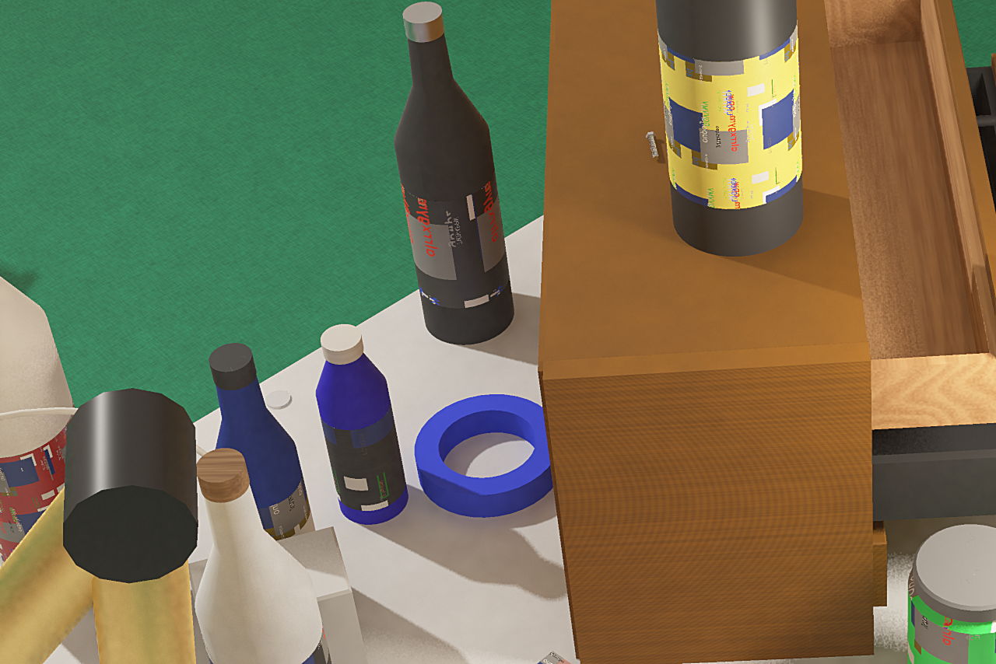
Q: Say the depth of the bottle seen at <251, 579>. [m] Tell me briefly.
A: Close to 1.43 metres.
Q: Along the viewing direction, how far away is pixel <517, 462>, in m? Tell me briefly.
A: It's about 1.81 metres away.
Q: Pixel <424, 430>: less than 2.6 metres from camera? Yes or no?
A: yes
Q: Need the closer of the coin seen at <278, 399> and pixel <669, 533> to the camera. Tell me briefly.
A: Pixel <669, 533>, I think.
Q: How far is the coin seen at <278, 399> located from the bottle seen at <251, 579>, in m? Tell me briefly.
A: 0.47 metres or so.
Q: What's the as-the-crow-flies distance from pixel <786, 195> to pixel <669, 533>, in m? Tell me briefly.
A: Best guess: 0.24 metres.
Q: i need the depth for pixel <786, 195>
[m] Tell me briefly.
A: Roughly 1.52 metres.
